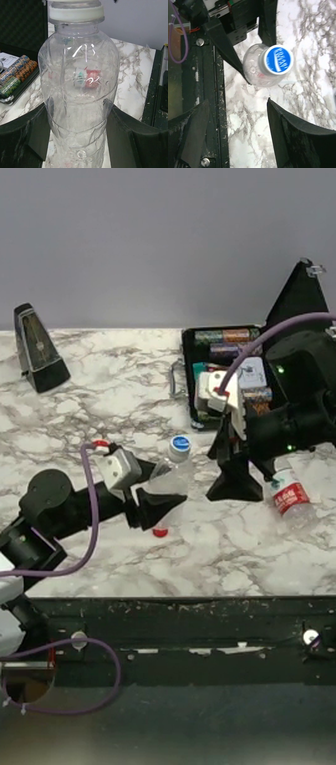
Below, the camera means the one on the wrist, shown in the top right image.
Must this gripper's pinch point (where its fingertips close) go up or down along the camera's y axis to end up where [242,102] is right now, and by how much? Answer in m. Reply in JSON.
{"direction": "down", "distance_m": 0.047}

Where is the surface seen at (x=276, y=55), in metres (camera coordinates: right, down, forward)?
(0.023, -0.027, 0.133)

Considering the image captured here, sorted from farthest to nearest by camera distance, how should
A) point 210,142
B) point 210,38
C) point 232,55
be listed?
point 210,142 → point 232,55 → point 210,38

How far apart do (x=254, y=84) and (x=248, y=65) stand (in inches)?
1.25

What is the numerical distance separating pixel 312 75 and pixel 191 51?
44.8cm

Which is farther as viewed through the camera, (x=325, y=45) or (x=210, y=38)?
(x=325, y=45)

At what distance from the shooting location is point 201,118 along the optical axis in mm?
116

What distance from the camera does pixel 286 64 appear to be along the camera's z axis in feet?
0.44

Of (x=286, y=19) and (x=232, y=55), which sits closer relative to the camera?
(x=232, y=55)

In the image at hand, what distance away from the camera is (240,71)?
22.8 centimetres

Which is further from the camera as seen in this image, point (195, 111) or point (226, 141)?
point (226, 141)

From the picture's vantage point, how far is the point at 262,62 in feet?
0.45

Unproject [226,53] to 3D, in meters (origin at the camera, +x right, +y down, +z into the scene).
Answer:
(-0.036, -0.044, 0.198)

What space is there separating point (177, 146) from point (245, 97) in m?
0.41

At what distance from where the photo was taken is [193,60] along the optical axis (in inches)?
19.62

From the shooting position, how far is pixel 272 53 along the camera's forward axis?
0.13m

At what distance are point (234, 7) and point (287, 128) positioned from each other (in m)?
0.15

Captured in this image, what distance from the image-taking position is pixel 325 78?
1.617ft

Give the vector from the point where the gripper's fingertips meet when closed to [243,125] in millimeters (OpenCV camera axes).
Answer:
(-15, 123, 330)

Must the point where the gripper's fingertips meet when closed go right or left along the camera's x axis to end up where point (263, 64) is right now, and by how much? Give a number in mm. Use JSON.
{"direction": "right", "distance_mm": 26}

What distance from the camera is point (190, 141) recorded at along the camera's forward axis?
0.09 metres

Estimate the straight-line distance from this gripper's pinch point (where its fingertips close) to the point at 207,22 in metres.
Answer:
0.10

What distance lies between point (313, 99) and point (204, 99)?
1.270ft

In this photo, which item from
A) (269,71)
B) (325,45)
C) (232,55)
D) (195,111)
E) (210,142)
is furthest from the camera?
(325,45)

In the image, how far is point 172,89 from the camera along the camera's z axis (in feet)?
1.60

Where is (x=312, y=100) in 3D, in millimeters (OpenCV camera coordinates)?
(209, 59, 485)

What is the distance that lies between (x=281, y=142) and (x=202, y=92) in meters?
0.44
